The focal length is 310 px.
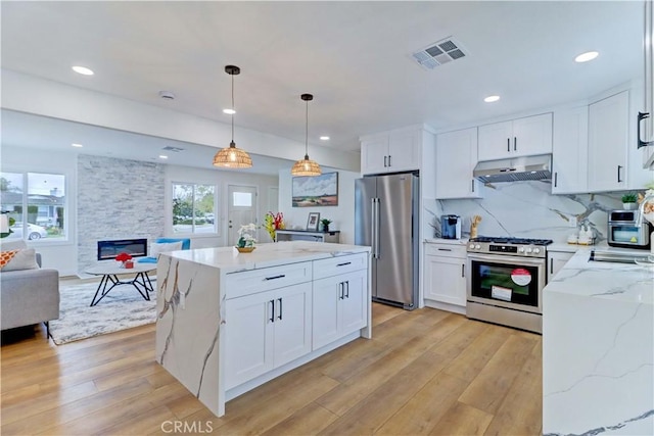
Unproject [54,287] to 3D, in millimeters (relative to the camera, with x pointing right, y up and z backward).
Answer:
(-2806, -716, -3150)

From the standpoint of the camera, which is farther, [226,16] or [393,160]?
[393,160]

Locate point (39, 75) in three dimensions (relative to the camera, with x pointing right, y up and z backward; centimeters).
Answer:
(-251, 125, -267)

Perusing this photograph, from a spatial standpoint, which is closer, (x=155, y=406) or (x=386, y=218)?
(x=155, y=406)

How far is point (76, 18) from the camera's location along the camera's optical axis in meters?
1.93

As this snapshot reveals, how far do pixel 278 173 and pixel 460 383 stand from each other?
7.17 metres

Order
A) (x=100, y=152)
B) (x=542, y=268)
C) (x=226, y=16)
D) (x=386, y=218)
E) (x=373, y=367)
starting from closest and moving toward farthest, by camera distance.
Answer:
1. (x=226, y=16)
2. (x=373, y=367)
3. (x=542, y=268)
4. (x=386, y=218)
5. (x=100, y=152)

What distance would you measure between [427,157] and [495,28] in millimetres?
2300

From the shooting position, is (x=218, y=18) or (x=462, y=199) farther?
(x=462, y=199)

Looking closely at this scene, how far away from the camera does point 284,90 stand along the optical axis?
3.01 meters

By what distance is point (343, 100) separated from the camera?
329 cm

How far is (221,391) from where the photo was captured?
192cm

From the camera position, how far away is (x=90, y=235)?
6.20 meters

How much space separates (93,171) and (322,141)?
4.81m

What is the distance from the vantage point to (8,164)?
217 inches

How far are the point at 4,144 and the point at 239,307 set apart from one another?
6.41 metres

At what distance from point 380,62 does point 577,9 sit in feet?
4.09

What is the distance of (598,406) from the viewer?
3.33 ft

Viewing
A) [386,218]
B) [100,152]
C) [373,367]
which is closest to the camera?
[373,367]

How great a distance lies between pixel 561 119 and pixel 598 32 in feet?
5.17

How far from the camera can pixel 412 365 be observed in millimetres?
2605

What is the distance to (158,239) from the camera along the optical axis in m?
6.33

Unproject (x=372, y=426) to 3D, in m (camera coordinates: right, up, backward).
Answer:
(0.27, -1.26, -1.84)
